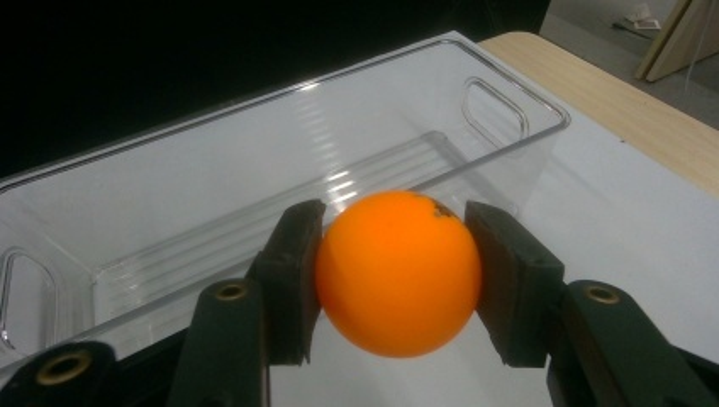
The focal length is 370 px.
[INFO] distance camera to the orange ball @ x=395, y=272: 8 cm
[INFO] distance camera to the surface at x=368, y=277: 8 cm
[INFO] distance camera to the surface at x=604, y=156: 26 cm
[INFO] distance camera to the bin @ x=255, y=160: 23 cm
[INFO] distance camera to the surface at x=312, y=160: 25 cm
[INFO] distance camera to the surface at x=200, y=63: 110 cm
